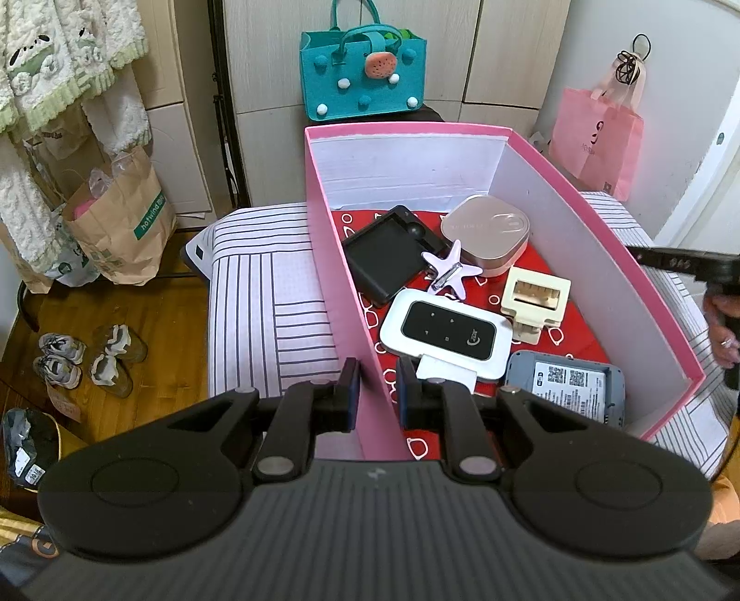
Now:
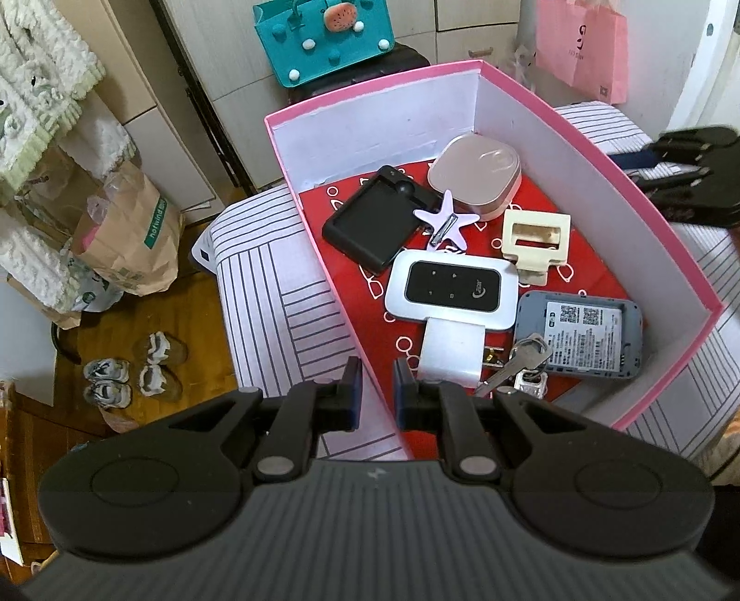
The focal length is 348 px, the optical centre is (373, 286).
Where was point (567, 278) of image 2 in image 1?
[557, 341]
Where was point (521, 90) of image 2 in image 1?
[544, 163]
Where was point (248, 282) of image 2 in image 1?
[243, 285]
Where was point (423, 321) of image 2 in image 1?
[417, 358]
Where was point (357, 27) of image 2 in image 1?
[393, 78]
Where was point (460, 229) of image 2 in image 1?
[462, 279]
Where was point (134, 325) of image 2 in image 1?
[100, 311]
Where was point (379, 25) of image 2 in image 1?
[412, 83]
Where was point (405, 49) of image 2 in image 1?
[430, 111]
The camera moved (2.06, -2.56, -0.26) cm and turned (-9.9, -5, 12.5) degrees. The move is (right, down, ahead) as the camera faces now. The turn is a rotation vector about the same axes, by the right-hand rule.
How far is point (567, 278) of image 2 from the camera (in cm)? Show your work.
In image 1: (557, 341)
Lens distortion: too large to triangulate
Depth by eye ≈ 23.8 cm
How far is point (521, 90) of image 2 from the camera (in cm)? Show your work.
In image 1: (544, 163)
Lens distortion: too large to triangulate
Depth by eye ≈ 23.5 cm
